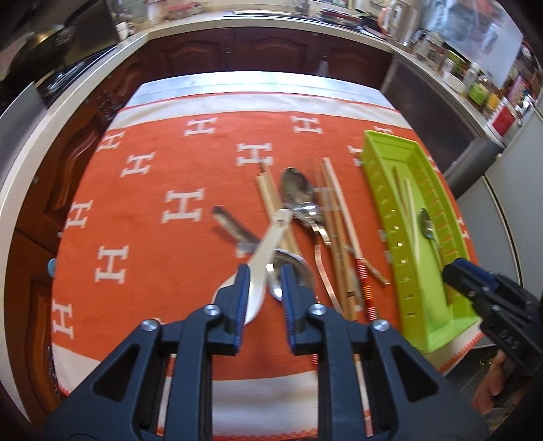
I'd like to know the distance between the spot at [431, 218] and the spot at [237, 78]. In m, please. My estimate is 0.48 meters.
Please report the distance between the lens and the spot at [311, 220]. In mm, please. That's 226 millimeters.
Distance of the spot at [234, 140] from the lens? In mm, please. It's 291 millimeters away.
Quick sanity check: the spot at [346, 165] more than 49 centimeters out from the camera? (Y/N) N
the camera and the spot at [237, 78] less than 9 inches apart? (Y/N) N
